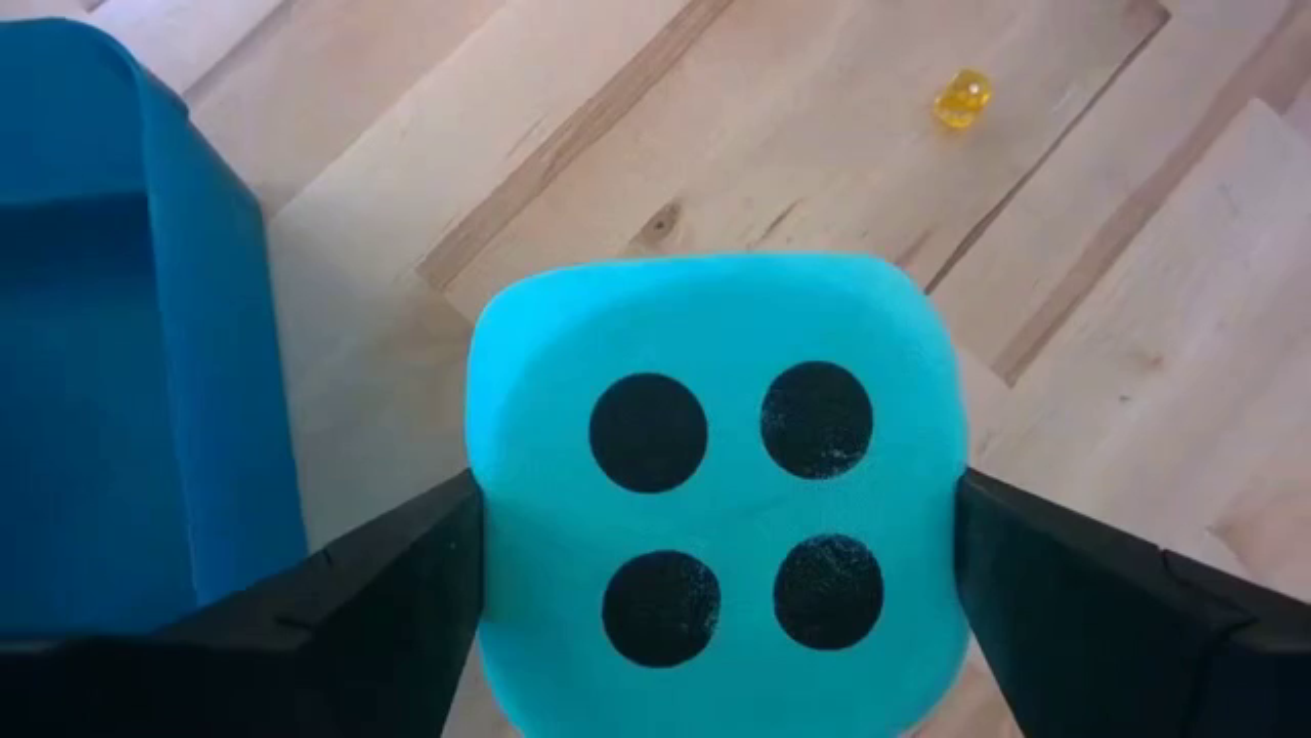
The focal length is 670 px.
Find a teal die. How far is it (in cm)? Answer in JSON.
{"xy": [717, 429], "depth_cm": 9.7}
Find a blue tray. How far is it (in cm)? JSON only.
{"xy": [148, 470], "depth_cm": 20.1}
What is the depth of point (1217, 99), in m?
0.249
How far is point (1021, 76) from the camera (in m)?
0.242
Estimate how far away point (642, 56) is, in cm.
22.9
